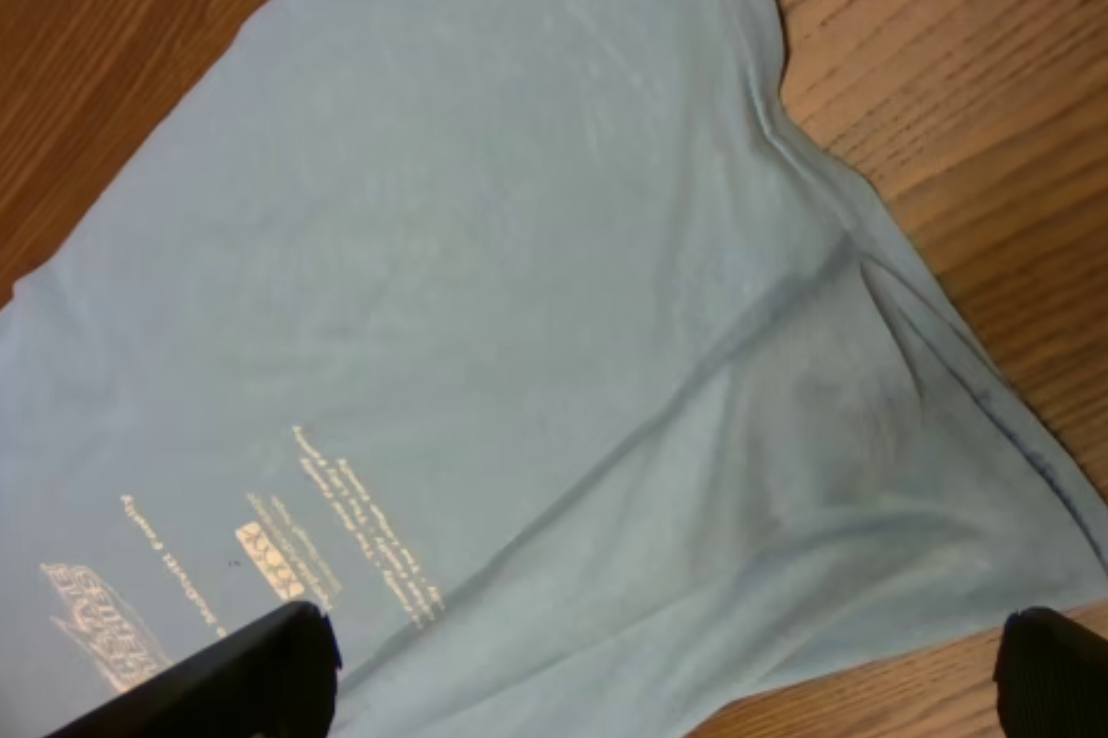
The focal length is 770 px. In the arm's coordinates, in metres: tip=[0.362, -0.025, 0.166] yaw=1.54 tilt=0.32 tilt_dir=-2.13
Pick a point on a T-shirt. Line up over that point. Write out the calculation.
T-shirt: pixel (479, 359)
Spot straight below the gripper: (811, 340)
Offset right in the image ≈ -0.126 m
Offset up in the image ≈ -0.018 m
Image right, in the arm's axes = (cos(yaw), sin(yaw)) = (cos(1.54), sin(1.54)) = (0.031, 1.000)
Image up, in the arm's axes = (-sin(yaw), cos(yaw)) = (-1.000, 0.031)
Move = offset right * image right + offset up * image up = -0.126 * (0.031, 1.000) + (-0.018) * (-1.000, 0.031) = (0.014, -0.127) m
New position = tip + move = (0.362, -0.025) + (0.014, -0.127) = (0.376, -0.152) m
Length of the move = sqrt(0.014^2 + (-0.127)^2) = 0.128 m
Lined up before moving (within 0.02 m)? 0.128 >= 0.02, so no
